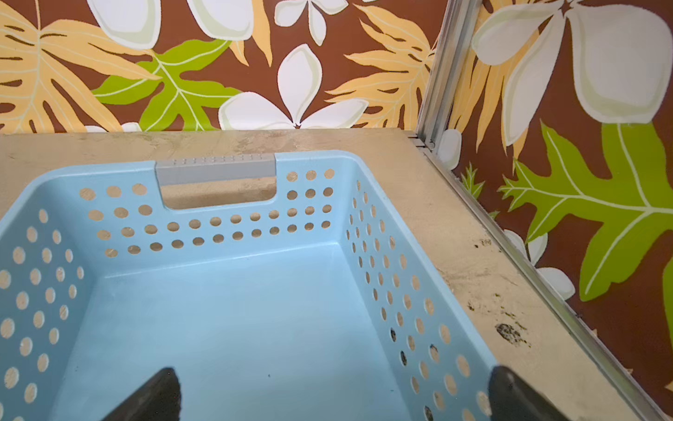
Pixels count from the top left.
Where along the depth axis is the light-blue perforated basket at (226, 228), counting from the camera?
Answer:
Estimated at 25.3 centimetres.
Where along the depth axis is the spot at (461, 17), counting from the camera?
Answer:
Estimated at 43.5 centimetres.
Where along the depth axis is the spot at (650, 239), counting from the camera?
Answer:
Estimated at 25.2 centimetres.
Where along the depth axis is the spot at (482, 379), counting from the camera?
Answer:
Estimated at 12.7 centimetres.
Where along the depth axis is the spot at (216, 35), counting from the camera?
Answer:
Estimated at 40.1 centimetres.
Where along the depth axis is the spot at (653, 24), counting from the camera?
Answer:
Estimated at 24.0 centimetres.
